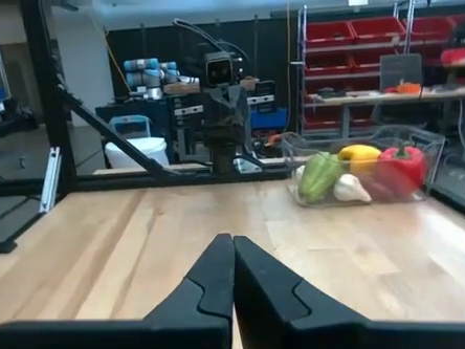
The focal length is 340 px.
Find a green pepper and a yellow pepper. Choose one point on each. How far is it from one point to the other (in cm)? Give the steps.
Green pepper: at (323, 171), depth ≈ 59.7 cm
Yellow pepper: at (360, 155), depth ≈ 65.1 cm
Difference across the image ≈ 9.7 cm
Depth difference = 65.1 − 59.7 = 5.4 cm
Distance = √(difference across the image² + depth difference²) = √(9.7² + 5.4²) = 11.1 cm
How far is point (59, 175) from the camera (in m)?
0.76
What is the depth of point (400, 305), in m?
0.35
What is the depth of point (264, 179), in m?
0.76
